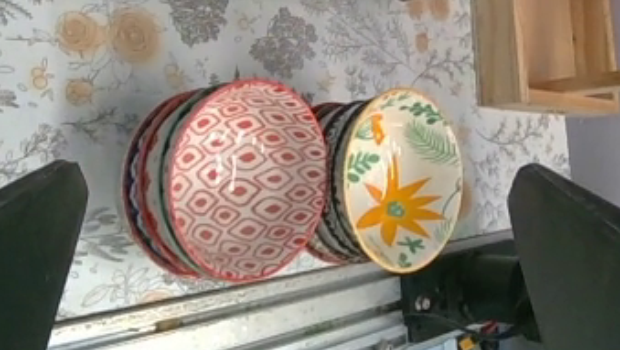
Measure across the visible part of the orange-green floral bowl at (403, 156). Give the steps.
Physical size ≈ 12.4 cm
Edge pixels: (401, 88), (401, 272)
Apparent size = 272 − 88 = 184 px
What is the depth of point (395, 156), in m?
0.538
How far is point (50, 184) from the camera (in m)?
0.130
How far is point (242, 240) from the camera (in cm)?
44.0
